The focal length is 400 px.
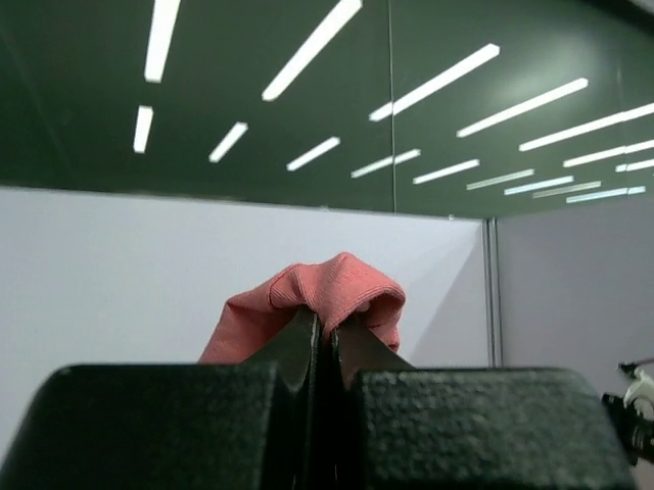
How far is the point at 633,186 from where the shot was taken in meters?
1.57

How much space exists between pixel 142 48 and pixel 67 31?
4.30 inches

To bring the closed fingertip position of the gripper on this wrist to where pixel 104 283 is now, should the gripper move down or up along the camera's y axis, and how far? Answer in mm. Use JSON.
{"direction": "down", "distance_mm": 37}

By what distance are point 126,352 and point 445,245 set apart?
0.71 meters

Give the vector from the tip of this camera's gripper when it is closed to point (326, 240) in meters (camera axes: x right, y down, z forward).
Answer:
(-0.006, -0.034, 0.662)

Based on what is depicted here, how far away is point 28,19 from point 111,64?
0.12 meters

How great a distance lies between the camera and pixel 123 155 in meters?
0.68

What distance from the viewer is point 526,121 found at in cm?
128.9

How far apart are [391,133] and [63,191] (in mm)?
703

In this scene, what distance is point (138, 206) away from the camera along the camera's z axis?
0.65 m

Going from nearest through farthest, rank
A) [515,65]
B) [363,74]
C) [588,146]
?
[363,74] → [515,65] → [588,146]

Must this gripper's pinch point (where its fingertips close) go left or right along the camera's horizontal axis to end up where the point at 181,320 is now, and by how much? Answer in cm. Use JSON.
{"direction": "left", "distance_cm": 24.9}

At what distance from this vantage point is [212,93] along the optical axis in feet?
2.48

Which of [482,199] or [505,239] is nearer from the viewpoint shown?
[505,239]

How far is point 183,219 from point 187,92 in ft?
0.81

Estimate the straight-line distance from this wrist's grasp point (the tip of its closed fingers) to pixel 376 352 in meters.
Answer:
0.06

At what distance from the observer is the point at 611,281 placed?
796mm

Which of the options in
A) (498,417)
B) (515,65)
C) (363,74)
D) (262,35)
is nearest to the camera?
(498,417)

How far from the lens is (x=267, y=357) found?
84 millimetres

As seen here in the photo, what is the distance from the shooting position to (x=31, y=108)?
0.61 m

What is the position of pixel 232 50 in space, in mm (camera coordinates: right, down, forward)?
(-192, -388, 778)

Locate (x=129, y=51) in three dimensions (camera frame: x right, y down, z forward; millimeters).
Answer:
(-348, -340, 684)

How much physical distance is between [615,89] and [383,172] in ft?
4.04

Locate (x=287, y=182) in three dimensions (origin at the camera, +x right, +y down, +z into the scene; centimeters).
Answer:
(-8.9, -13.7, 83.1)

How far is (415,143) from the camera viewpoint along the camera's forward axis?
3.418 feet

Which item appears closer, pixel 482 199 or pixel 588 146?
pixel 482 199
